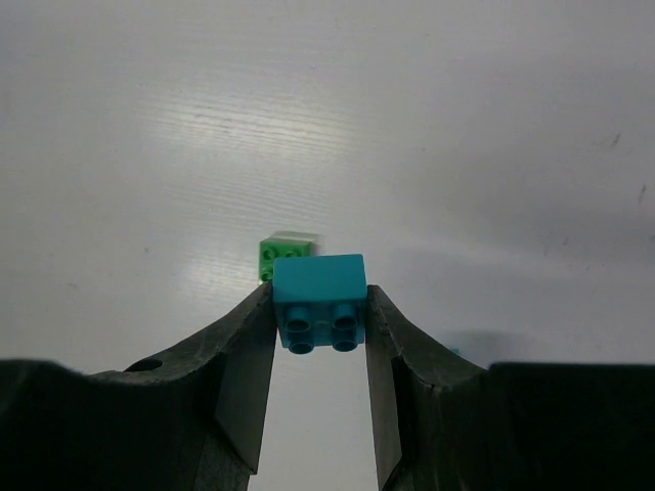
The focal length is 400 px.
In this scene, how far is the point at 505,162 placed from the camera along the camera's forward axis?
25.5 cm

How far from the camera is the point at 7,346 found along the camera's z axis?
34.5 cm

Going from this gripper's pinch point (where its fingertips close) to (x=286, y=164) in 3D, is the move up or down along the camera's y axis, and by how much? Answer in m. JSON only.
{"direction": "up", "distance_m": 0.074}

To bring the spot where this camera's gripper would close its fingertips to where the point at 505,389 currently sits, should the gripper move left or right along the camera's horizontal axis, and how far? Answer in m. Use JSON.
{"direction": "right", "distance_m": 0.019}

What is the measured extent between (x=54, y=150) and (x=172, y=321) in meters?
0.160

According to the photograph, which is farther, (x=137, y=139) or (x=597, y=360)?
(x=137, y=139)

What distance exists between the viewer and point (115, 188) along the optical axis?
304 millimetres

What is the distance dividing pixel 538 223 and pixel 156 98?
0.278 metres

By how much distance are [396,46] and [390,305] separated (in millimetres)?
200

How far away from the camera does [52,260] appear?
32.4 cm

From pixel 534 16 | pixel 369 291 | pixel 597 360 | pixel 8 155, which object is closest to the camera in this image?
pixel 369 291

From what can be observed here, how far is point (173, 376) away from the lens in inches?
2.54

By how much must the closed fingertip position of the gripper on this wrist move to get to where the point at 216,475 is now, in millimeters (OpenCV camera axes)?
(-18, 27, -71)

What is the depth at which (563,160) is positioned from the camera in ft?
0.819

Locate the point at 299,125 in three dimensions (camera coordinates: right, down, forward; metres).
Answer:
(-0.024, -0.080, 0.273)

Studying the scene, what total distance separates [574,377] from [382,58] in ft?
0.852

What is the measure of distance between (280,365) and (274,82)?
0.205m

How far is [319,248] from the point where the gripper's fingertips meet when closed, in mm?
137

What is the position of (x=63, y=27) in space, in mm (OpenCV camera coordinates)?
(-198, -158, 290)

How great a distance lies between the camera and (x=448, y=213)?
26.7cm

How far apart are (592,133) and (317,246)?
7.42 inches

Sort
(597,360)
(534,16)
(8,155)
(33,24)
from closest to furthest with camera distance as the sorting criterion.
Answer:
(534,16) < (597,360) < (33,24) < (8,155)

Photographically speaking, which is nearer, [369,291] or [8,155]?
[369,291]

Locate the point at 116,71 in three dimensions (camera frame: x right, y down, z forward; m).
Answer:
(-0.159, -0.125, 0.289)

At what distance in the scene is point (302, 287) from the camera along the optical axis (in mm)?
138

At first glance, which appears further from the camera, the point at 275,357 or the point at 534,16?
the point at 275,357

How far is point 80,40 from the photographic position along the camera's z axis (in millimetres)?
289
